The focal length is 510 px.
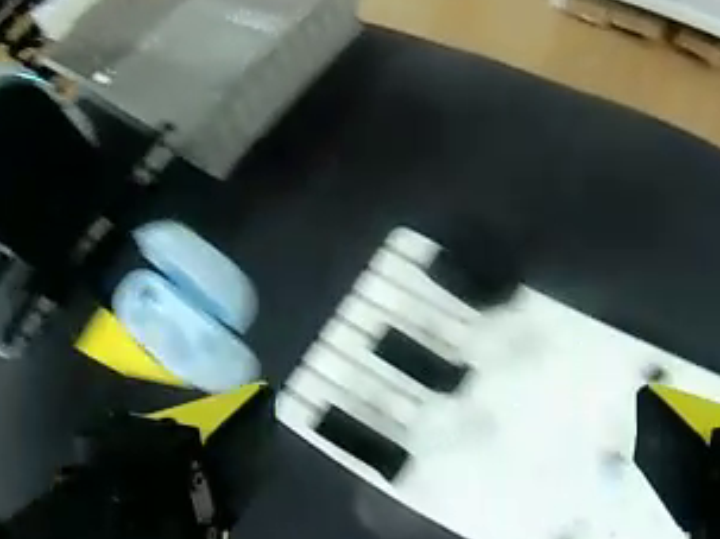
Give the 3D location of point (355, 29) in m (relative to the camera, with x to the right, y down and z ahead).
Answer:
(-0.013, -0.236, 0.462)

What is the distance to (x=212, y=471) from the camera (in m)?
0.09

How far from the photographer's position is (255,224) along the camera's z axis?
390 millimetres

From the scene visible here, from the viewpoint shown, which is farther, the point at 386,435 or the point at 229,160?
the point at 229,160

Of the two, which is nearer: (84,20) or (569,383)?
(569,383)

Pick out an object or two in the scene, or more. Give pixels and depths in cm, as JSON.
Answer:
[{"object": "board", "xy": [533, 447], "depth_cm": 27.0}, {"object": "basket", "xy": [212, 41], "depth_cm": 52.3}]

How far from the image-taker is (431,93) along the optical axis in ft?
1.34

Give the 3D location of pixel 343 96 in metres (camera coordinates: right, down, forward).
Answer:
(-0.019, -0.152, 0.430)

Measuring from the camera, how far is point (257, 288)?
0.36 metres

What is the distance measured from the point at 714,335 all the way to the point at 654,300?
5.0 cm

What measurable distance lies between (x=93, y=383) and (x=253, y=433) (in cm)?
33.3

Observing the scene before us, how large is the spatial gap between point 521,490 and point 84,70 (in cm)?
64.0

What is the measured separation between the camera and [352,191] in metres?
0.38

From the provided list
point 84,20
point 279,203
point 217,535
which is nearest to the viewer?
point 217,535

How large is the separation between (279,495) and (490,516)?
13.2 centimetres

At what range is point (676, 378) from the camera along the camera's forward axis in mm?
261

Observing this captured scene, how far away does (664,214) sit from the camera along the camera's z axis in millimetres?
313

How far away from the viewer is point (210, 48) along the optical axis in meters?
0.52
